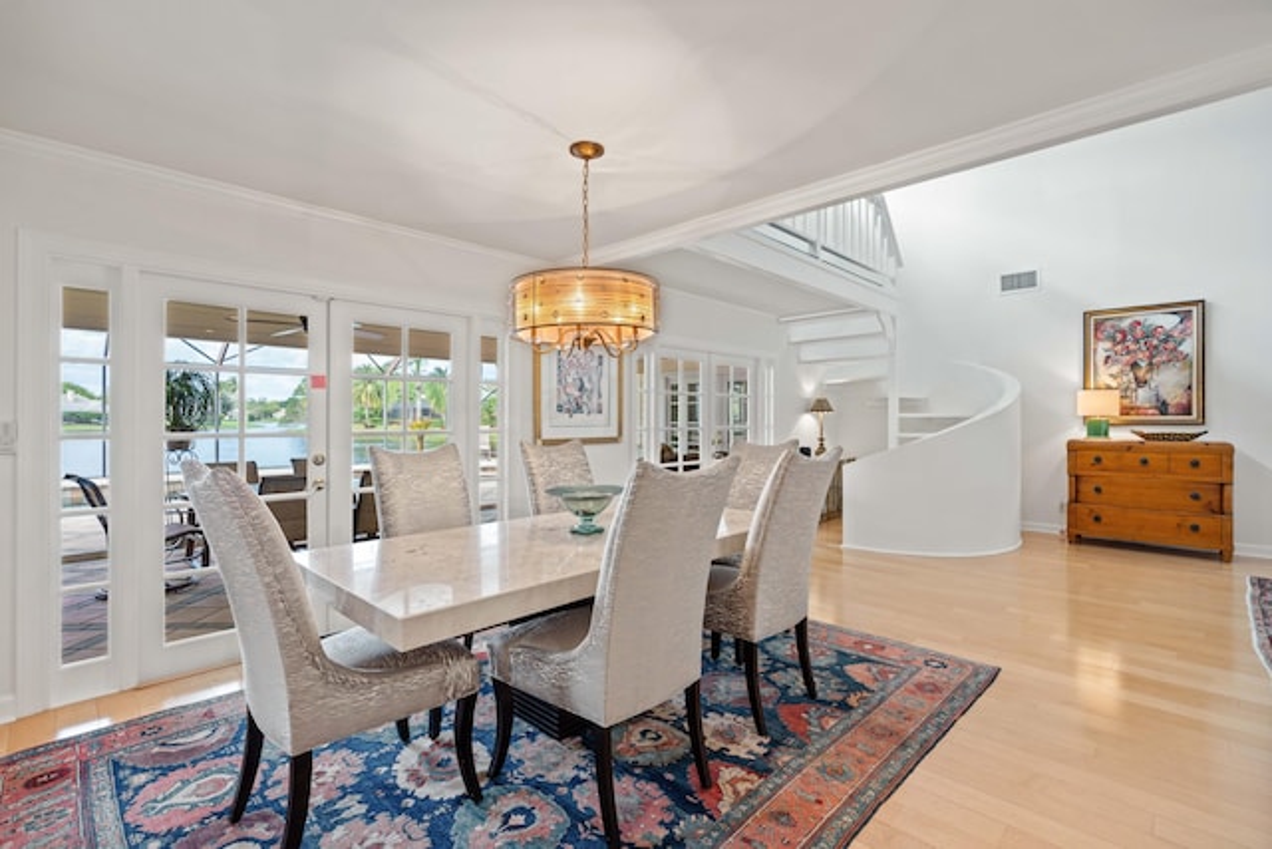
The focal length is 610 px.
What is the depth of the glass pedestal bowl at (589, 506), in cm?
247.1
